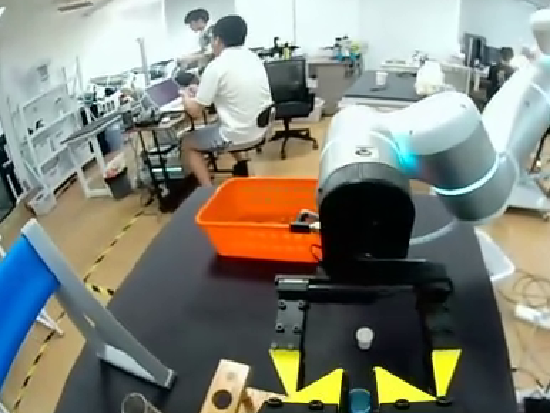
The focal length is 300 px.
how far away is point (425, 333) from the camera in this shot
Point (425, 333) sits about 18.0 cm away.

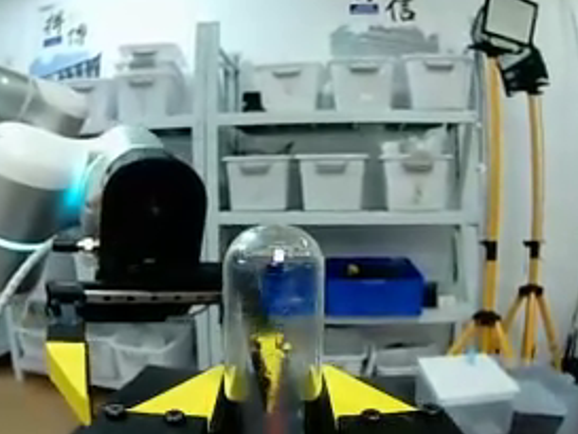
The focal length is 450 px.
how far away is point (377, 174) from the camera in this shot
Point (377, 174) sits about 193.7 cm away.

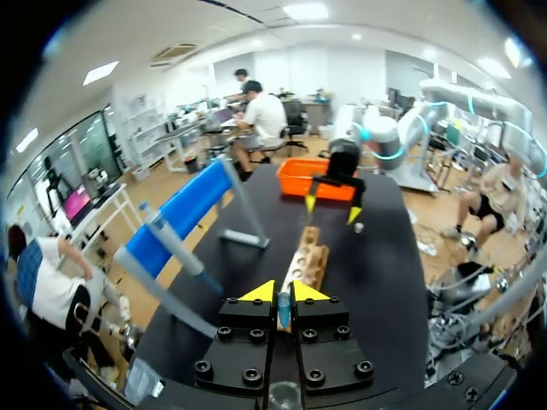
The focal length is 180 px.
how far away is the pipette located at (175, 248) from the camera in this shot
The pipette located at (175, 248) sits about 23.3 cm away.

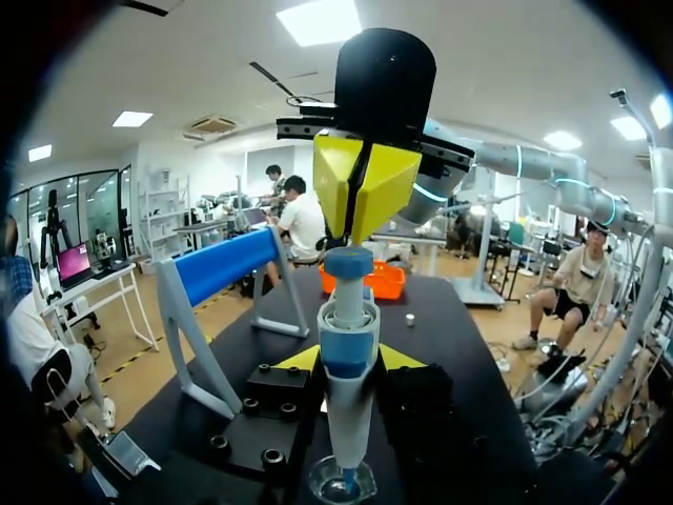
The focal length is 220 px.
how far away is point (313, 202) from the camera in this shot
Point (313, 202) sits about 218.6 cm away.

